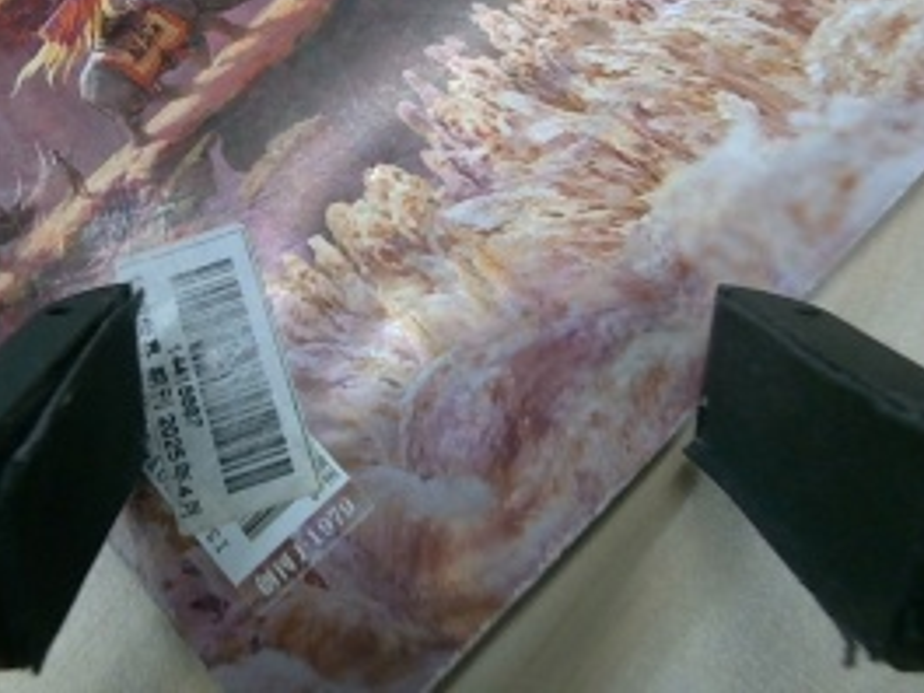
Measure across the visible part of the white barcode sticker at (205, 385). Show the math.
True span ≈ 4.1 cm
Endpoints: (162, 251), (247, 514)
Span in pixels = √((247 - 162)² + (514 - 251)²) = 276 px
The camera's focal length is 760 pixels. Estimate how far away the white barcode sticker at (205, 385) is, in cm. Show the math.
Distance from the camera = focal length × true span / span in pixels = 760 × 4.1 / 276 = 11.3 cm
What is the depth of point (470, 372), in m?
0.110
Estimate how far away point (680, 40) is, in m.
0.125
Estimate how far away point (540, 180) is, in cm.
11.8
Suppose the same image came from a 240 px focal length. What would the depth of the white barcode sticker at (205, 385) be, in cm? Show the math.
Distance from the camera = focal length × true span / span in pixels = 240 × 4.1 / 276 = 3.6 cm
